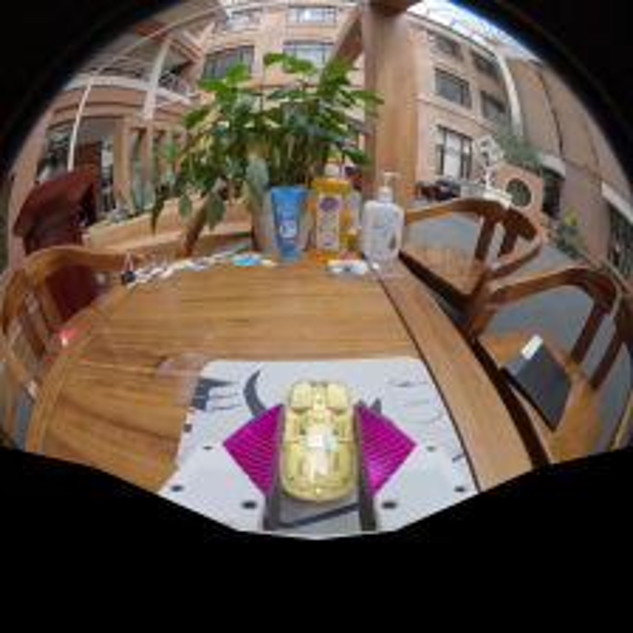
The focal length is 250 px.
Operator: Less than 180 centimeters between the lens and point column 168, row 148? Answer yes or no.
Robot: No
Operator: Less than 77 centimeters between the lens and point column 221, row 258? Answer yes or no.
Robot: Yes
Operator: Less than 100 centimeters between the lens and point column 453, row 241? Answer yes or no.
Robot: No
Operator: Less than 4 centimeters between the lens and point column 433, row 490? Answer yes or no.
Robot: No
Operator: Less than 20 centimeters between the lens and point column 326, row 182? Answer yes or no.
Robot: No
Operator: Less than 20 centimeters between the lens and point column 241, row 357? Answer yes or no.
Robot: No
